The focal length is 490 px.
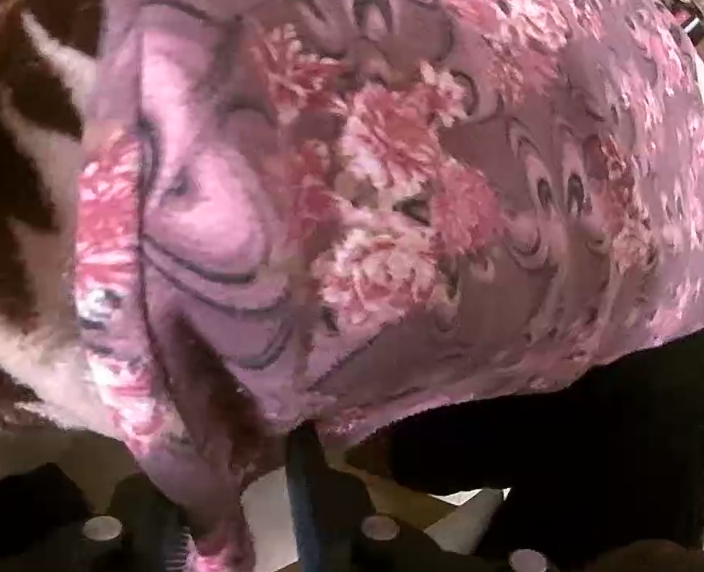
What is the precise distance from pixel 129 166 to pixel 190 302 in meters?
0.02

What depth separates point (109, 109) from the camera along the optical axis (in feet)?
0.21

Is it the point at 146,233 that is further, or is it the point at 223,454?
the point at 223,454

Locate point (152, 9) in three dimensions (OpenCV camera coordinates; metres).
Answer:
(-0.029, -0.044, 0.064)

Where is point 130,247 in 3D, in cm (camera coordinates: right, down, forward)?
(-3.2, -0.6, 6.6)

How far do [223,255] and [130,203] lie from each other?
0.64 inches

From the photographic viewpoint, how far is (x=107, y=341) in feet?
0.22

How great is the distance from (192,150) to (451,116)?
0.208 ft

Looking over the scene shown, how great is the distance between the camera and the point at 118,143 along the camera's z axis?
0.06 meters

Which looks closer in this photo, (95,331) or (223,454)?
(95,331)

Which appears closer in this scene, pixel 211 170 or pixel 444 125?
pixel 211 170

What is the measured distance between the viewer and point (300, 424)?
103mm

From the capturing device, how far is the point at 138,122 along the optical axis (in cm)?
6.5

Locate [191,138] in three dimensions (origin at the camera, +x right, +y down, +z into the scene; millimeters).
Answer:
(-23, -22, 68)

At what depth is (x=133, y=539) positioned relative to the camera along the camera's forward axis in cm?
6.9

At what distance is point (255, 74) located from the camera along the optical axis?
0.248ft

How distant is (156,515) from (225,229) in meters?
0.05

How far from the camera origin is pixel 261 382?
0.291ft

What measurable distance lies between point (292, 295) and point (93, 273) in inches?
1.30

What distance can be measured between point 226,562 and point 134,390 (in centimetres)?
5.1

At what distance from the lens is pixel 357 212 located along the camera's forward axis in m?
0.09
